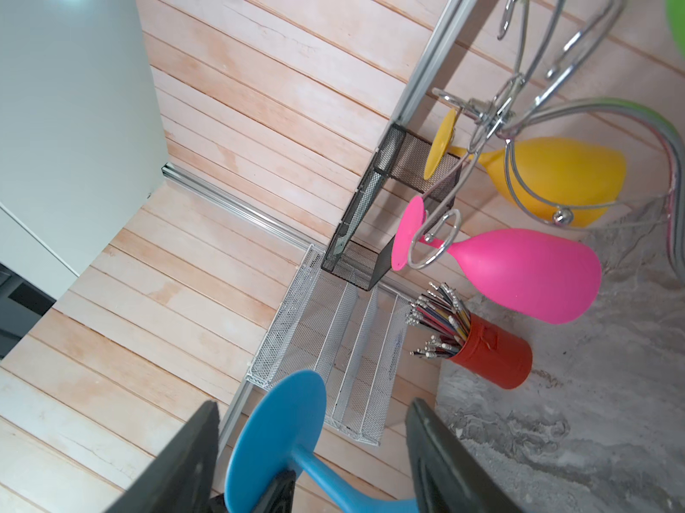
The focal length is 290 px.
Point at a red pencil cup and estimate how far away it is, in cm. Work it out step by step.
Position in the image: (495, 353)
Opposite edges: (467, 340), (529, 372)
Apparent span = √((529 − 467)² + (372 − 340)²) = 70 px
True span ≈ 11.4 cm
Depth = focal length × true span / apparent span = 290 × 11.4 / 70 = 47.2 cm
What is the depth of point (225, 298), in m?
0.777
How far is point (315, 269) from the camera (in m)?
0.729
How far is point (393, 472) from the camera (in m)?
0.673
